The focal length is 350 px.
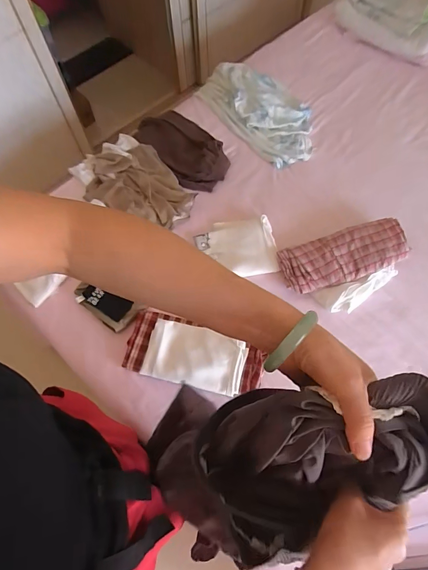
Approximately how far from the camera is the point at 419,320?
0.918m

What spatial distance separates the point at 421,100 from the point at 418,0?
1.113 feet

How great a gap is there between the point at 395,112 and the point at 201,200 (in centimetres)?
80.1

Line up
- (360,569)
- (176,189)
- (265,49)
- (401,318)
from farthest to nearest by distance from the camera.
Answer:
(265,49), (176,189), (401,318), (360,569)

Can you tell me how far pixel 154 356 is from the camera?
2.902 feet

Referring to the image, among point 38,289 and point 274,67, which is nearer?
point 38,289

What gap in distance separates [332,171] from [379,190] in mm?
162

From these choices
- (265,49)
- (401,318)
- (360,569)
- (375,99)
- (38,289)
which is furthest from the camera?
(265,49)

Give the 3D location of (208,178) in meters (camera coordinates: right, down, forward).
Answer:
(-0.014, -0.320, 1.160)

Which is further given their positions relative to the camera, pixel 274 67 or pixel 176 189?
pixel 274 67

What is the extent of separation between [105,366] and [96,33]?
203.1cm

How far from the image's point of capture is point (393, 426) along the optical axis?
0.837 ft

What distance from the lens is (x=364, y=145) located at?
1216mm

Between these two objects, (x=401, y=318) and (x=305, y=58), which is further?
(x=305, y=58)

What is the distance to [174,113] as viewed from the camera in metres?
1.302

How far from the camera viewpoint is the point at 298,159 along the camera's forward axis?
1215 millimetres

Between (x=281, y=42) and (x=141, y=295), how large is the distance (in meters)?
1.544

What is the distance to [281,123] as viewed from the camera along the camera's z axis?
1.264m

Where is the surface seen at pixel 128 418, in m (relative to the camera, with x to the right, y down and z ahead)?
(-0.211, 0.337, 0.830)

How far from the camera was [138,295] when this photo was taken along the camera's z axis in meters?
0.318

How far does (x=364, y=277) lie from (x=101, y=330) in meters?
0.740

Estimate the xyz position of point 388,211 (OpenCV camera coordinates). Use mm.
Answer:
(530, -209, 1071)

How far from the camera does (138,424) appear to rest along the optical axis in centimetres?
82.0
